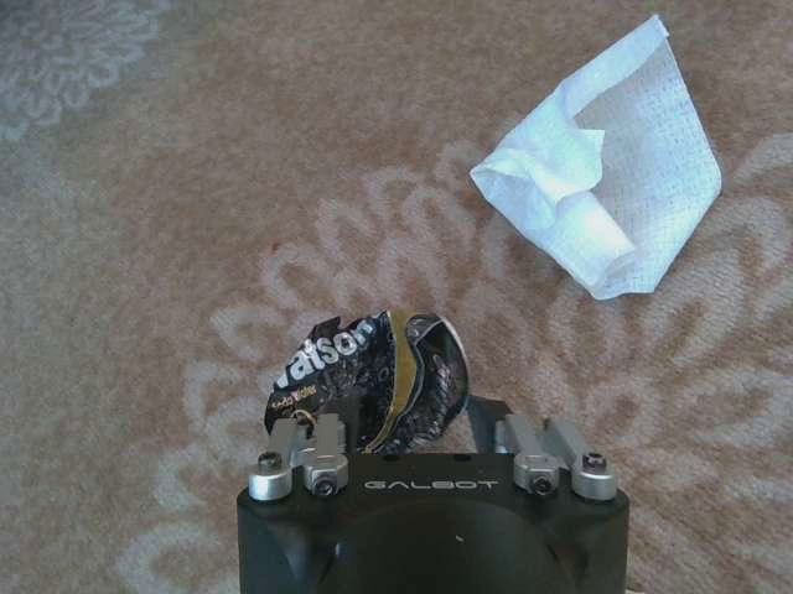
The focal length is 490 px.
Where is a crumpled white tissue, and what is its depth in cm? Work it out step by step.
Position in the image: (607, 199)
Edges: (543, 249), (692, 100)
Span in the image = sqrt((692 - 543)^2 + (249 - 100)^2) = 211 px
Real span ≈ 10.3 cm
Depth = focal length * real span / span in the image = 490 * 10.3 / 211 = 23.9 cm
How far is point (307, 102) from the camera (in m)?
0.372
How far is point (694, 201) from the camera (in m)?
0.237
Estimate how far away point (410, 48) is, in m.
0.369
